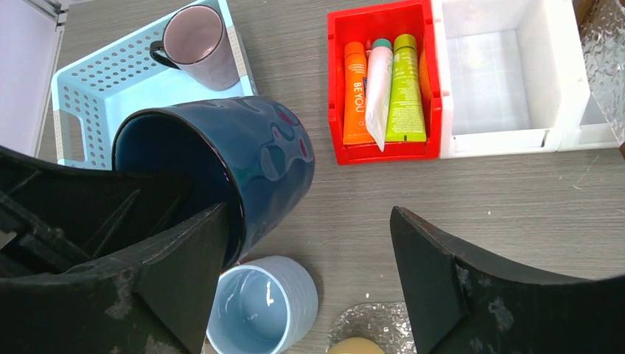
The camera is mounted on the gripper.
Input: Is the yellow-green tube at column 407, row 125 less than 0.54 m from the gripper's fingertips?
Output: Yes.
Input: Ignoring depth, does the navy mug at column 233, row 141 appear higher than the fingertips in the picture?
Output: Yes.
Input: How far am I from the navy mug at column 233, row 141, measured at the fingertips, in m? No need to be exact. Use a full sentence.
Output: From the end effector fingertips to the navy mug it is 0.05 m.
